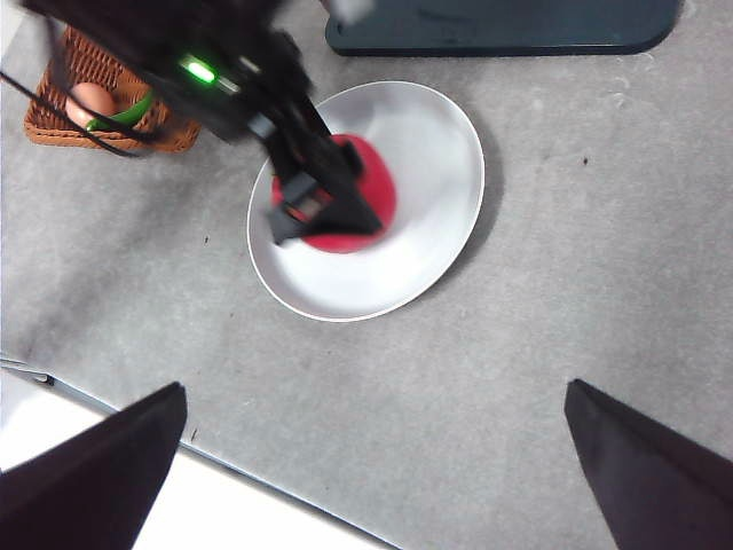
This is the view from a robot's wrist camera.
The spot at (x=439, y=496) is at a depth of 0.30 metres.
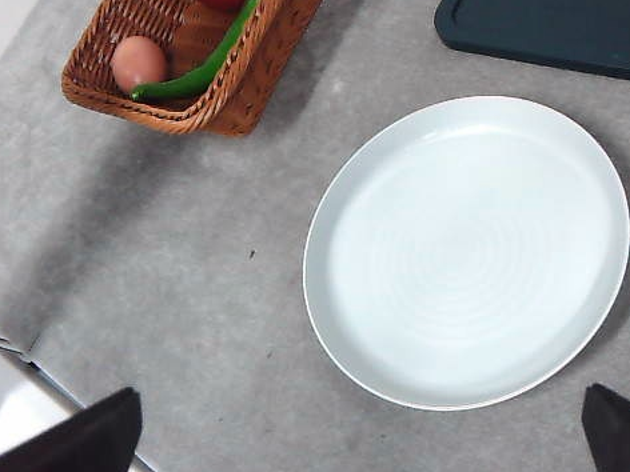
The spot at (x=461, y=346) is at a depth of 0.32 metres.
